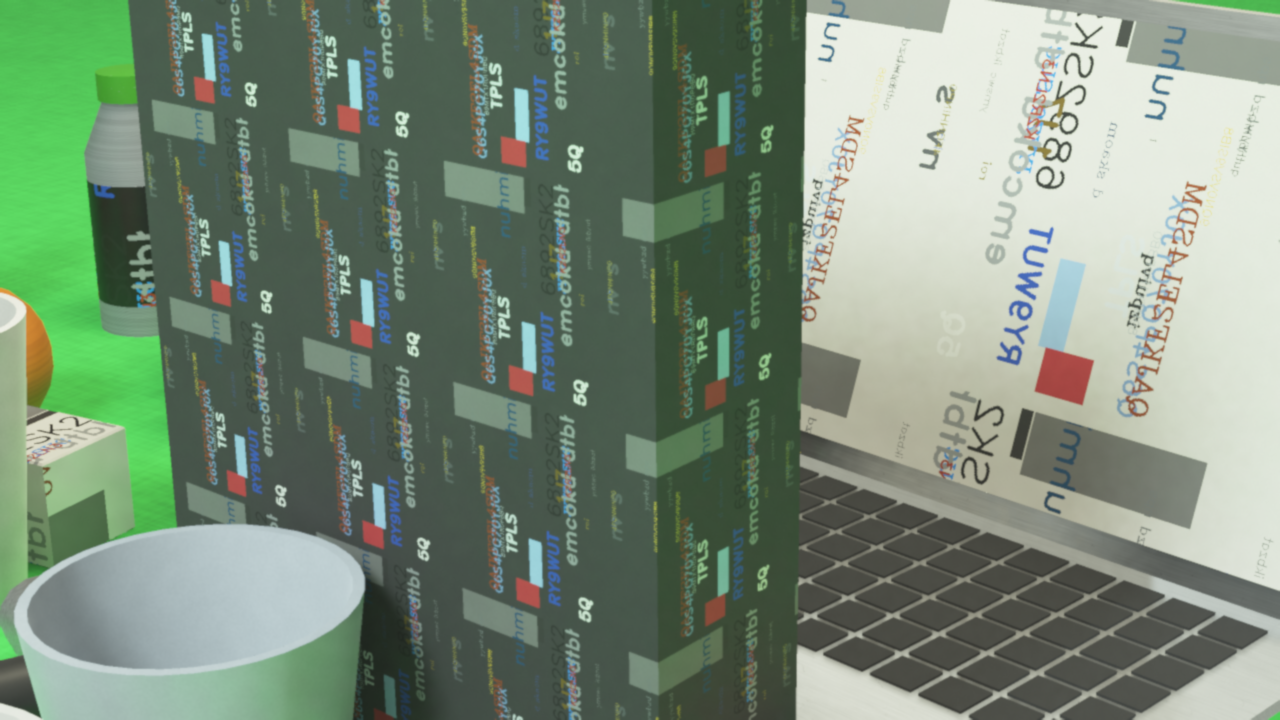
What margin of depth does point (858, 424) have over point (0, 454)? 11.1 centimetres behind.
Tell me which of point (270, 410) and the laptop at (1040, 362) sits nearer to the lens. Point (270, 410) is the nearer one.
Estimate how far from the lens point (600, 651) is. It's 49.9 centimetres away.
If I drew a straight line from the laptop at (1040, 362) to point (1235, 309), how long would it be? 7.7 centimetres or so.
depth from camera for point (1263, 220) 69.6 centimetres.
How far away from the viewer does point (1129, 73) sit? Around 73.6 centimetres.
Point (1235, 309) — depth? The camera is 70.0 centimetres from point (1235, 309).
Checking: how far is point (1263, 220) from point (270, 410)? Straight line: 34.1 centimetres.
